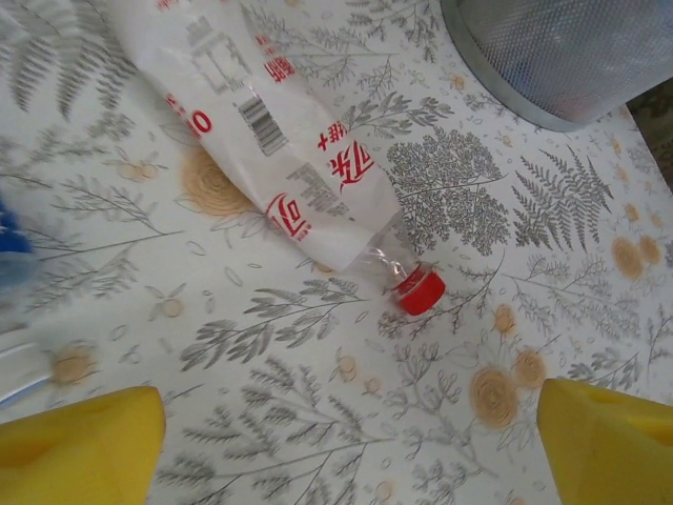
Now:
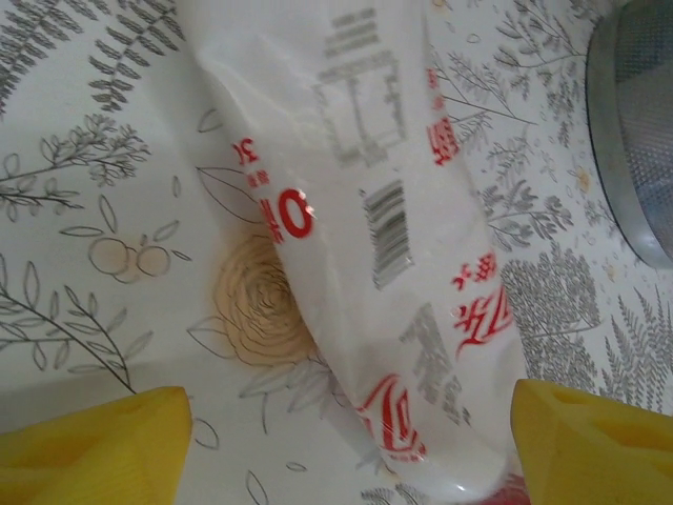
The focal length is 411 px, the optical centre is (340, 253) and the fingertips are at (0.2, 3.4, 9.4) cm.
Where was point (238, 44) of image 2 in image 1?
[151, 54]
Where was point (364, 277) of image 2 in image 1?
[254, 149]
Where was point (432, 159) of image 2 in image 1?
[273, 80]
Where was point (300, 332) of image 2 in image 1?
[239, 197]
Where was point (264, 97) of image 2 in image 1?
[169, 72]
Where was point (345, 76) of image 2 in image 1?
[204, 51]
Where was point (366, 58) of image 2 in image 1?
[211, 39]
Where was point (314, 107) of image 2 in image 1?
[194, 69]
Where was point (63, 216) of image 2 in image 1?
[102, 156]
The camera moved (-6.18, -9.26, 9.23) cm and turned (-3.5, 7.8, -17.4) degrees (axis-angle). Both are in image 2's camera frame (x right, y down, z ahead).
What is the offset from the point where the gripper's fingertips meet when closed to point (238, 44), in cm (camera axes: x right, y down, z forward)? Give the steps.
Match in image 1: (151, 54)
Lens distortion: small
With the camera's turn undone = (151, 54) rotated by (3.5, -7.8, 17.4) degrees = (152, -55)
Shift in y = -55 - 44 = -99 px
Pixels from centre = -55 - 253 = -308 px
Depth = (focal length * move down - pixels from centre * move ahead) / shift = (411 * (-9.26) - (-308) * 9.23) / (-99) = (-3805.86 - (-2842.84)) / (-99) = -963.02 / (-99) = 9.7 cm
Right of the camera = (x - centre x) * depth / focal length = (238 - 340) * 9.7 / 411 = -2.4 cm
Down from the camera = (y - centre y) * depth / focal length = (44 - 253) * 9.7 / 411 = -4.9 cm
From the fingertips = (right, down, depth) - fingertips = (-2.4, -4.9, 9.7) - (0.2, 3.4, 9.4) = (-2.6, -8.3, 0.3) cm
Between the fingers? no
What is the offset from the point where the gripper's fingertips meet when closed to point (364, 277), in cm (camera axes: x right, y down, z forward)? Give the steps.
Match in image 1: (254, 149)
Lens distortion: small
With the camera's turn undone = (254, 149) rotated by (3.5, -7.8, 17.4) degrees = (234, 87)
Shift in y = 87 - 277 = -190 px
Pixels from centre = 87 - 253 = -166 px
Depth = (focal length * move down - pixels from centre * move ahead) / shift = (411 * (-9.26) - (-166) * 9.23) / (-190) = (-3805.86 - (-1532.18)) / (-190) = -2273.68 / (-190) = 12.0 cm
Right of the camera = (x - centre x) * depth / focal length = (364 - 340) * 12.0 / 411 = 0.7 cm
Down from the camera = (y - centre y) * depth / focal length = (277 - 253) * 12.0 / 411 = 0.7 cm
From the fingertips = (right, down, depth) - fingertips = (0.7, 0.7, 12.0) - (0.2, 3.4, 9.4) = (0.5, -2.7, 2.6) cm
Between the fingers? no
